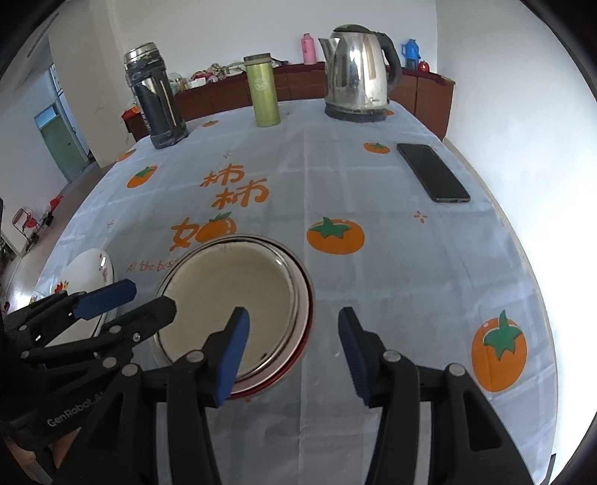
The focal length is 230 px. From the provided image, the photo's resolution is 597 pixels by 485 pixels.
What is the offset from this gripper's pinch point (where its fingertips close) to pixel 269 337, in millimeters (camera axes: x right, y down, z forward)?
(-15, 14, 5)

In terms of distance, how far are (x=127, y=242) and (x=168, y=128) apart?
0.387m

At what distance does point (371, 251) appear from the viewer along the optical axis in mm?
232

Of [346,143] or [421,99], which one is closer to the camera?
[346,143]

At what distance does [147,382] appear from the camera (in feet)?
0.201

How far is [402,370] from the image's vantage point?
0.220 feet

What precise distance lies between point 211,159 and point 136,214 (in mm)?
183

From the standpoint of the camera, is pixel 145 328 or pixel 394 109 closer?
pixel 145 328

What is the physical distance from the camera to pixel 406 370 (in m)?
0.066

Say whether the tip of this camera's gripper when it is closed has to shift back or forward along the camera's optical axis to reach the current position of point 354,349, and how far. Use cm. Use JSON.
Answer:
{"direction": "back", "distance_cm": 3.9}

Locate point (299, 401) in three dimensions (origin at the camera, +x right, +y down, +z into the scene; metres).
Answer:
(0.006, 0.115, 0.154)

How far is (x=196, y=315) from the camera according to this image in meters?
0.155

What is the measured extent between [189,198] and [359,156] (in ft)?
0.954

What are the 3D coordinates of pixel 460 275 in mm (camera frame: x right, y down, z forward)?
(182, 21, 197)

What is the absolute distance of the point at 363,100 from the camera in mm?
415

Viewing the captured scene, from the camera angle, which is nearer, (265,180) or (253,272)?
(253,272)

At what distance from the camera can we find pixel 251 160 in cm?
37.8

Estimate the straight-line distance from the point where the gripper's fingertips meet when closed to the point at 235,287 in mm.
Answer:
56

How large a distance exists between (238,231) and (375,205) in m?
0.175

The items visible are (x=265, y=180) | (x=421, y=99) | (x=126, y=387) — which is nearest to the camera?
(x=126, y=387)

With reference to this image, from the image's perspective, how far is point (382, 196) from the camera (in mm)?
281

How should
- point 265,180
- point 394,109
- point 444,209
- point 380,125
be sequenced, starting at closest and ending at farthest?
point 444,209
point 265,180
point 380,125
point 394,109

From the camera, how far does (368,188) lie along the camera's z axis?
29.4cm

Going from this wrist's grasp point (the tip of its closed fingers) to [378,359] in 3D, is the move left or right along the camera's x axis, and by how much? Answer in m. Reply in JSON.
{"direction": "right", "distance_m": 0.032}

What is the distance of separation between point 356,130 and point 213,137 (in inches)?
13.42

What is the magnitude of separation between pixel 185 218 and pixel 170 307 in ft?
0.708

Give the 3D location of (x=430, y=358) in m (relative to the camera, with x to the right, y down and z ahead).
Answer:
(0.120, 0.089, 0.156)
